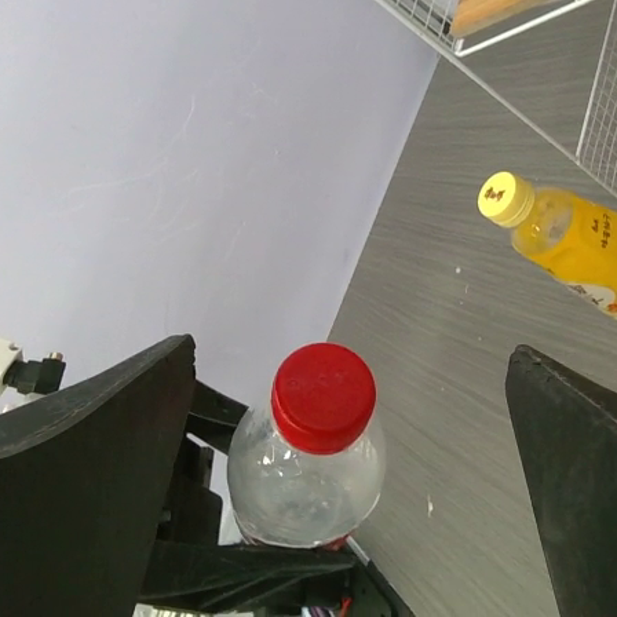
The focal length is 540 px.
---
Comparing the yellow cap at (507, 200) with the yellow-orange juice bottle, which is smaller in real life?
The yellow cap
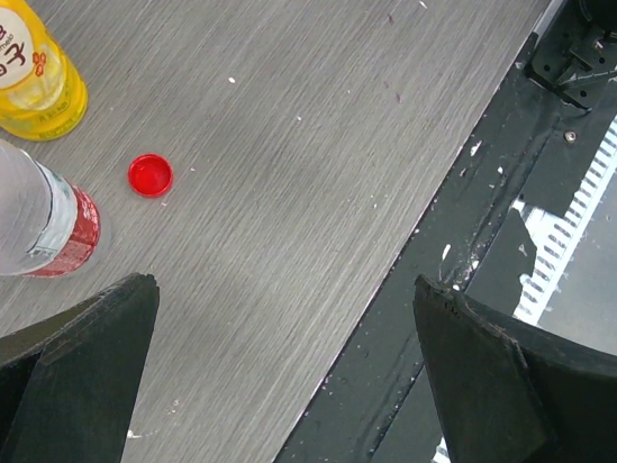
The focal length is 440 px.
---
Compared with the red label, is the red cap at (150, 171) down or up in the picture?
Up
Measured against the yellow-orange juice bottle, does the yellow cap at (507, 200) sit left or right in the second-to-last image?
Left
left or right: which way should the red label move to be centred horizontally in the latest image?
Right
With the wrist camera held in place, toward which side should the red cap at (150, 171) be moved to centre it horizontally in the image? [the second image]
Right
